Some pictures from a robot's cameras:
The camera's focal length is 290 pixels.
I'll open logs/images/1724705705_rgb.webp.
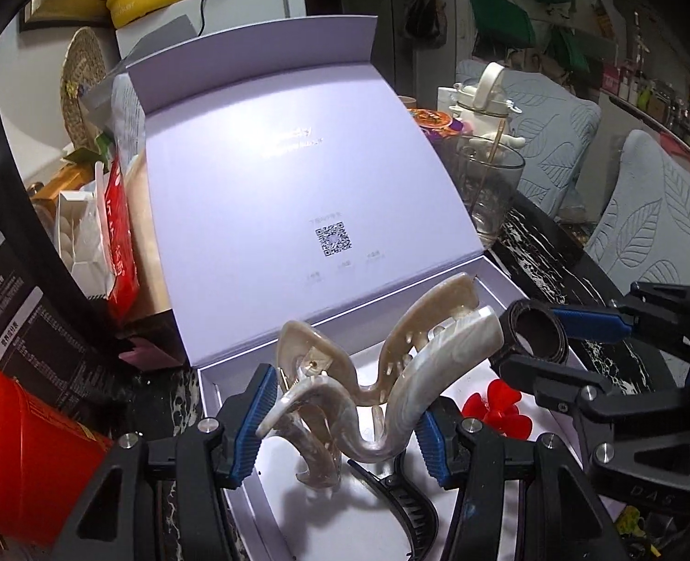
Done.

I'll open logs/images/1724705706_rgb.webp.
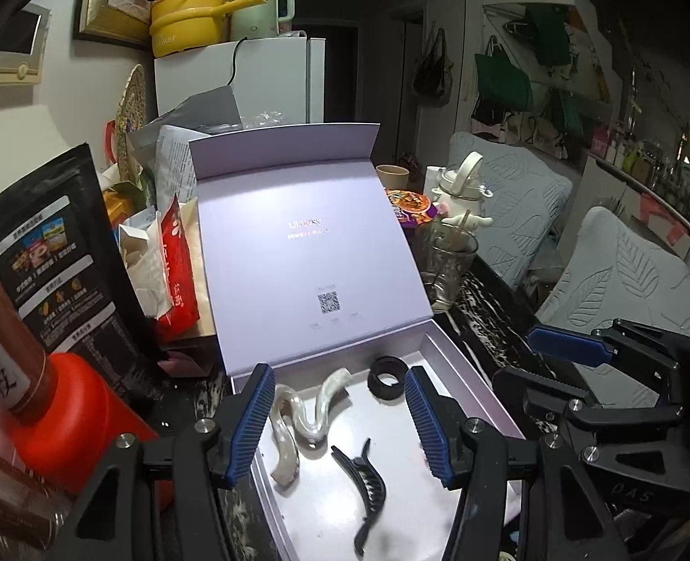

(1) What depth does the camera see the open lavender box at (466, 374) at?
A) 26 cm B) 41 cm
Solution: A) 26 cm
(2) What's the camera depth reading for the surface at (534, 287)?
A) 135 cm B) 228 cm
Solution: A) 135 cm
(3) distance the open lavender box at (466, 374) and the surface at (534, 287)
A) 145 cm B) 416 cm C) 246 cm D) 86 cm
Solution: A) 145 cm
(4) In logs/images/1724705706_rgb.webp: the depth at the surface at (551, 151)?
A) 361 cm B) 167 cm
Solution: B) 167 cm
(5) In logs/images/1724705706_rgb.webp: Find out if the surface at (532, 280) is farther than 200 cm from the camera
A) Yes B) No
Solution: B) No
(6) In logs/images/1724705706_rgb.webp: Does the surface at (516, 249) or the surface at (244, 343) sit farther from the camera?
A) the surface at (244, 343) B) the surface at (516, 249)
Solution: B) the surface at (516, 249)
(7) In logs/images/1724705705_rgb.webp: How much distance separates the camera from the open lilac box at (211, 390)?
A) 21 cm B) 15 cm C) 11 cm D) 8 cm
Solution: B) 15 cm
